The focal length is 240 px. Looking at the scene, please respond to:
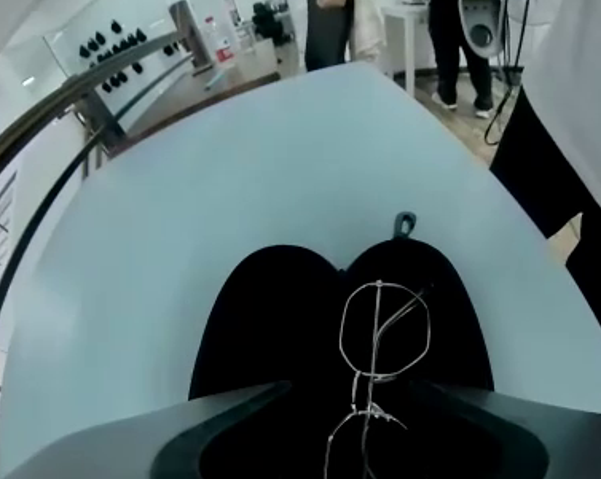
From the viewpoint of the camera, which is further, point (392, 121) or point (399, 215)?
point (392, 121)

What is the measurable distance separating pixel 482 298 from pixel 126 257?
370mm

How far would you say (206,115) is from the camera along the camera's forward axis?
1.479 feet

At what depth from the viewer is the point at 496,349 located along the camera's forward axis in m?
0.106

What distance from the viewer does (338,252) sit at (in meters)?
0.182

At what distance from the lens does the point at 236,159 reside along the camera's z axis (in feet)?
1.013

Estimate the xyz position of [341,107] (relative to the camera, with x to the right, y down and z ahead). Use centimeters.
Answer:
(5.1, -18.3, 30.7)

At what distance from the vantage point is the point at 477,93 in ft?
3.565

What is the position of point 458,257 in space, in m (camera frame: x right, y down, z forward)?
(0.111, 0.011, 0.146)

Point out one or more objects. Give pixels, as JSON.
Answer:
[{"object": "black glasses case", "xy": [260, 320]}]

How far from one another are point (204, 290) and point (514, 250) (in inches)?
9.91

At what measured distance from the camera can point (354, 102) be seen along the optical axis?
1.005 ft

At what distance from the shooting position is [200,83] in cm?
75.6

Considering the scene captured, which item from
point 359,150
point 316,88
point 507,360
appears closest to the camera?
point 507,360

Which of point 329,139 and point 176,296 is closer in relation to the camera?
point 176,296

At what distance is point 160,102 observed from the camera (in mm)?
827

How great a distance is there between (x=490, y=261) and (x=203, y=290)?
9.10 inches

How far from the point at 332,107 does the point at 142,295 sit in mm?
327
